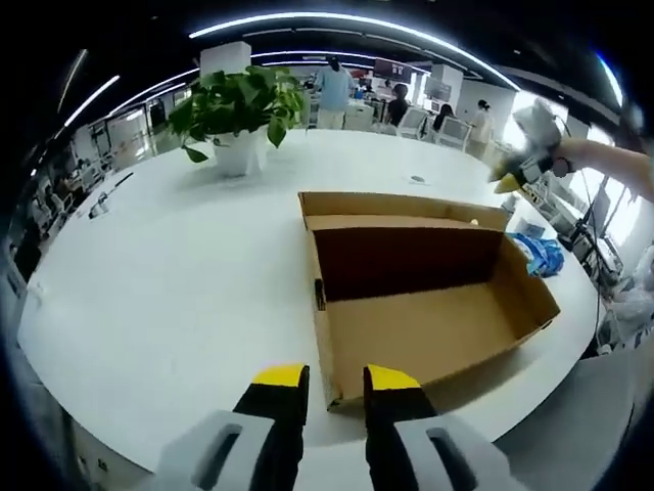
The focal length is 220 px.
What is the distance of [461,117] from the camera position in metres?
3.67

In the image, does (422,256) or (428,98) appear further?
(428,98)

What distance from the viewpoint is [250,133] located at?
0.40 metres

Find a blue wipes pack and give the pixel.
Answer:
(539, 253)

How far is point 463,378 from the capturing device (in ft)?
0.63

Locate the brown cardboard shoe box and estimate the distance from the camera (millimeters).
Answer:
(429, 306), 259 millimeters

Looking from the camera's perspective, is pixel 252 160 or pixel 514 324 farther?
pixel 252 160

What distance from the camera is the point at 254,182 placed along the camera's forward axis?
1.503 ft

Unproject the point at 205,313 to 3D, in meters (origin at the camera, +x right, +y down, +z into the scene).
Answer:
(-0.161, 0.059, 0.226)

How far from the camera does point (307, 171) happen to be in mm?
513

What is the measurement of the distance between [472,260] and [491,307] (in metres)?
0.08

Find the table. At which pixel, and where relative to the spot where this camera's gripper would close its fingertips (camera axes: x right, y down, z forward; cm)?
(152, 275), offset (-29.2, -3.4, 12.7)

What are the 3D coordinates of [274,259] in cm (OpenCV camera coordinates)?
(-8.9, -0.9, 29.7)

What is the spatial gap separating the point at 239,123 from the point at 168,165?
53.9 centimetres

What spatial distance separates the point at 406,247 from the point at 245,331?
0.678 ft

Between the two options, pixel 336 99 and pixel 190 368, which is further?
pixel 336 99

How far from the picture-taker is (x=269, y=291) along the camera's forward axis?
0.26 m

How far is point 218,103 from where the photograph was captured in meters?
0.29

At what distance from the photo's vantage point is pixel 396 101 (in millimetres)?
1969

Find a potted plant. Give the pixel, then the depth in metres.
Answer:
[239, 108], 0.317 metres

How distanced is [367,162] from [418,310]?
0.51 meters
